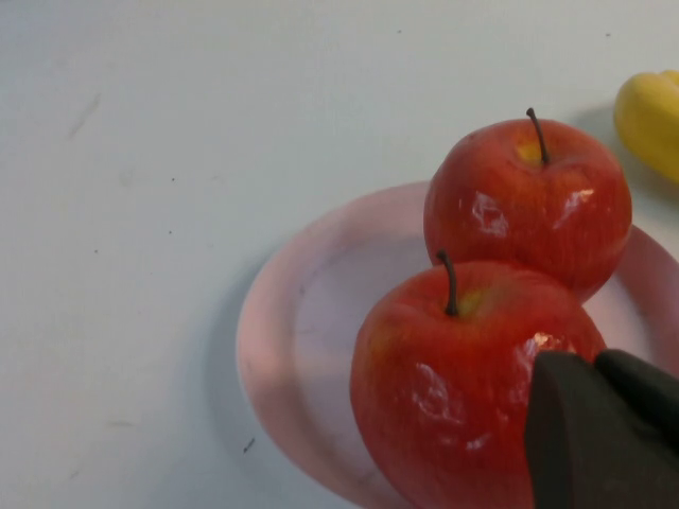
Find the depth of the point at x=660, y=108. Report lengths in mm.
331
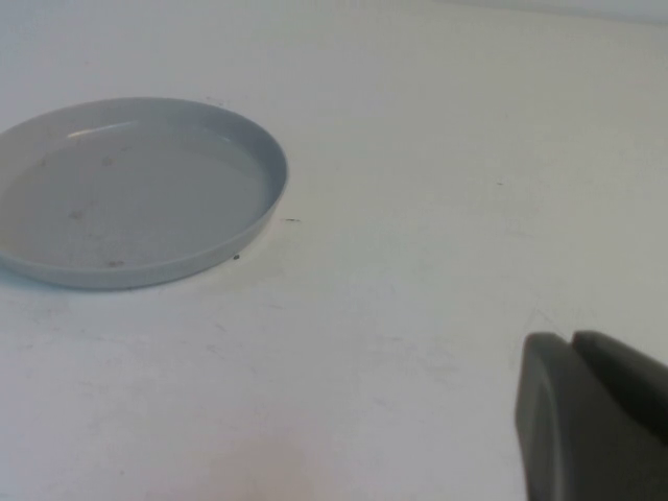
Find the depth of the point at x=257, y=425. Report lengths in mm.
291
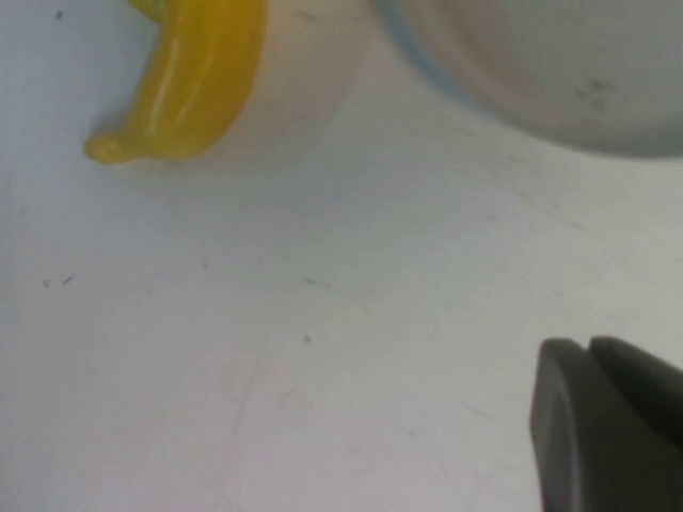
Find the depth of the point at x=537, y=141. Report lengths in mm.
274
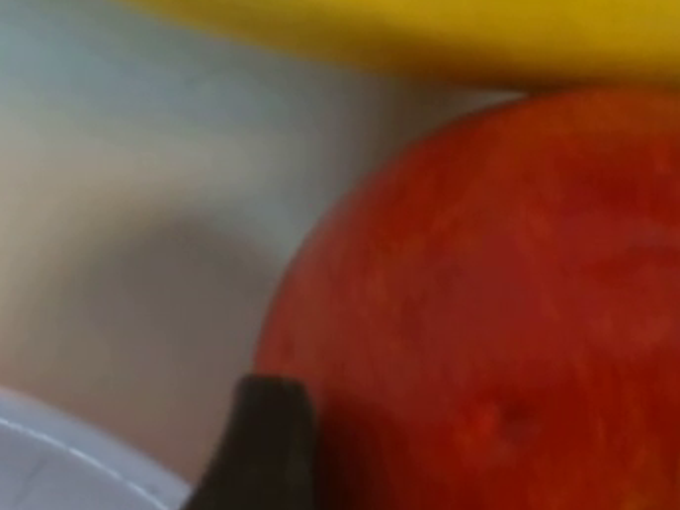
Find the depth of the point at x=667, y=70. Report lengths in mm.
142
